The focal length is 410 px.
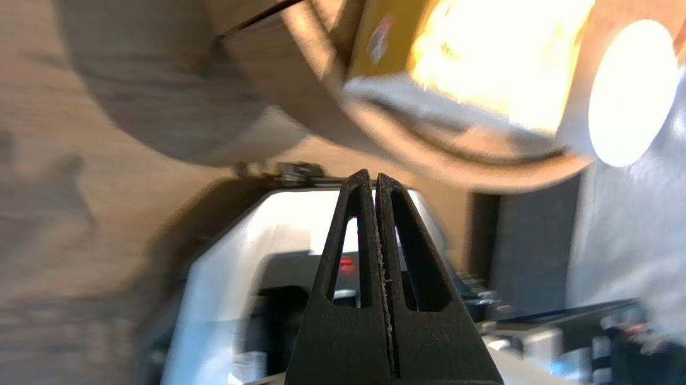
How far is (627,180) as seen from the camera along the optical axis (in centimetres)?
69.4

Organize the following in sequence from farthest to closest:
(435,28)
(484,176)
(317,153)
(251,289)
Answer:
1. (317,153)
2. (251,289)
3. (484,176)
4. (435,28)

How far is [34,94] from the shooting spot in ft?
2.056

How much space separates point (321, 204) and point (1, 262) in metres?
0.551

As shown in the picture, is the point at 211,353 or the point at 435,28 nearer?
the point at 435,28

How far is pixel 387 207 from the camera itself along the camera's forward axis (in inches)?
4.41

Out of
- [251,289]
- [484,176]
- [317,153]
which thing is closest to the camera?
[484,176]

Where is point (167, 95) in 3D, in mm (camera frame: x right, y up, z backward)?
(-310, 171, -726)

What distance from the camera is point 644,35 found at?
0.228 metres

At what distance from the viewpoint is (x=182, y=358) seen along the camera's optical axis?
591mm

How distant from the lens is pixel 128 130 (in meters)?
0.710

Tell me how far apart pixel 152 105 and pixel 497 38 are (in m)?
0.675

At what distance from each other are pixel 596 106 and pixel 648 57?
0.146 feet

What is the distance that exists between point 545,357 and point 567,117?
1.249ft

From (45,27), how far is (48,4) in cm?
3.6

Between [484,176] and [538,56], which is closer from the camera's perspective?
[538,56]

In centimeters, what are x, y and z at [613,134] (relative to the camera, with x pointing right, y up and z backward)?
(15.8, 3.4, -24.0)

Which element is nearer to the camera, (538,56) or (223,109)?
(538,56)

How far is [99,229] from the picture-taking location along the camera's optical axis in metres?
0.727

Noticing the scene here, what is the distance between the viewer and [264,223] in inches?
22.76

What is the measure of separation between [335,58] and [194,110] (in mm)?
610

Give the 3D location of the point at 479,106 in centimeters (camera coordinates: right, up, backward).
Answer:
(6.0, 3.8, -18.3)

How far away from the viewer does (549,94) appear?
19.9 cm
